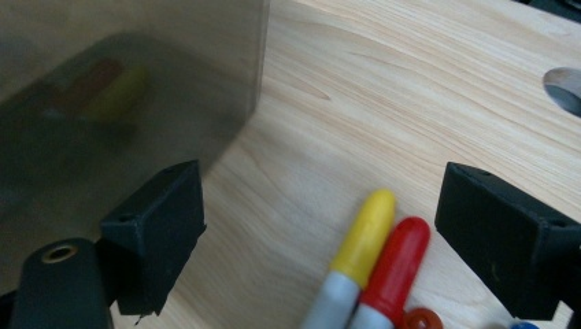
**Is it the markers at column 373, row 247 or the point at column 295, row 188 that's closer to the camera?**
The closer one is the markers at column 373, row 247.

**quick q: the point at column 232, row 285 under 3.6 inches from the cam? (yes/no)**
no

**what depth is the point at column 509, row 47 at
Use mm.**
222 millimetres from the camera.

